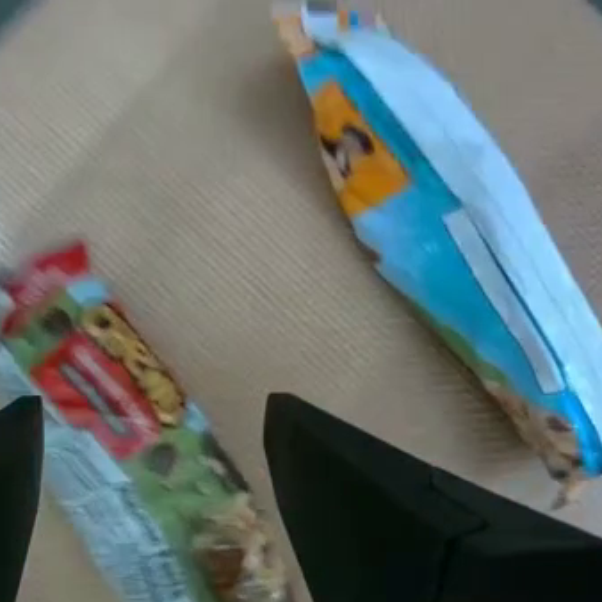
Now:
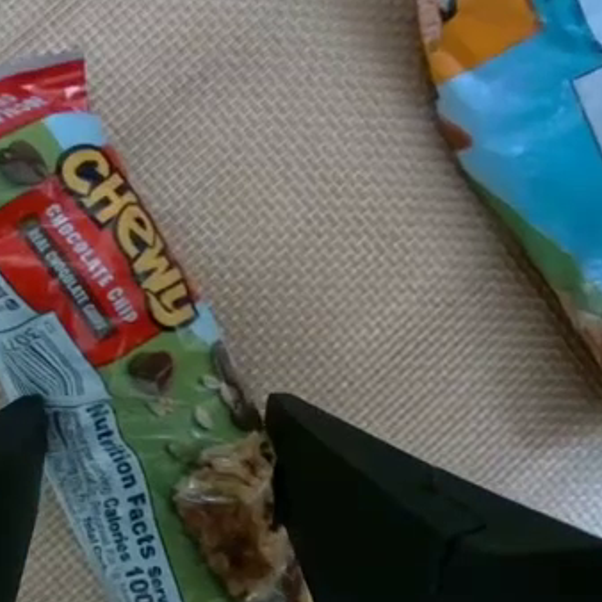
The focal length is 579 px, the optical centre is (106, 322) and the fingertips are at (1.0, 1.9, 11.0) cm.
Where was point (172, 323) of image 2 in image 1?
[171, 422]
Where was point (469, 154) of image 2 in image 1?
[382, 265]
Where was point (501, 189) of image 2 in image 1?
[409, 291]
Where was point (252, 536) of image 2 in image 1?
[251, 573]
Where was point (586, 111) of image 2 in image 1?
[454, 239]
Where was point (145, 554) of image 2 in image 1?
[173, 597]
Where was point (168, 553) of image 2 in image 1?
[191, 593]
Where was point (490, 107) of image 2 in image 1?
[390, 234]
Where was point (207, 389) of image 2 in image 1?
[202, 465]
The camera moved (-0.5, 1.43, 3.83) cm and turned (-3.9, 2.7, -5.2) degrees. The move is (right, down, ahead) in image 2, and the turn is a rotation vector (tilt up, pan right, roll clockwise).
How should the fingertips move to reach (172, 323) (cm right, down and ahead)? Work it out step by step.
Match in image 1: (171, 422)
Lens distortion: small
With the camera's turn undone = (171, 422) rotated by (3.9, -2.7, 5.2) degrees = (136, 386)
Disparity in y = 386 − 323 = 63 px
Pixels from centre = 386 − 322 = 64 px
Depth = (focal length × move down − pixels from centre × move ahead) ÷ disparity = (579 × 1.43 − 64 × 3.83) ÷ 63 = (827.97 − 245.12) ÷ 63 = 582.85 ÷ 63 = 9.3 cm
Right of the camera = (x − centre x) × depth ÷ focal length = (172 − 106) × 9.3 ÷ 579 = 1.1 cm
Down from the camera = (y − centre y) × depth ÷ focal length = (323 − 322) × 9.3 ÷ 579 = 0.0 cm
Offset = (right, down, depth) − fingertips = (1.1, 0.0, 9.3) − (1.0, 1.9, 11.0) = (0.1, -1.9, -1.7) cm
Between the fingers? no
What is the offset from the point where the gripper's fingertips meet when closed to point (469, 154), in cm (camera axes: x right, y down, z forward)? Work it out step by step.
Match in image 1: (382, 265)
Lens distortion: small
With the camera's turn undone = (382, 265) rotated by (3.9, -2.7, 5.2) degrees = (357, 250)
Disparity in x = 357 − 469 = -112 px
Pixels from centre = 357 − 106 = 251 px
Depth = (focal length × move right − pixels from centre × move ahead) ÷ disparity = (579 × (-0.5) − 251 × 3.83) ÷ (-112) = (-289.5 − 961.33) ÷ (-112) = -1250.83 ÷ (-112) = 11.2 cm
Right of the camera = (x − centre x) × depth ÷ focal length = (469 − 106) × 11.2 ÷ 579 = 7.0 cm
Down from the camera = (y − centre y) × depth ÷ focal length = (154 − 322) × 11.2 ÷ 579 = -3.2 cm
Offset = (right, down, depth) − fingertips = (7.0, -3.2, 11.2) − (1.0, 1.9, 11.0) = (6.0, -5.1, 0.2) cm
Between the fingers? no
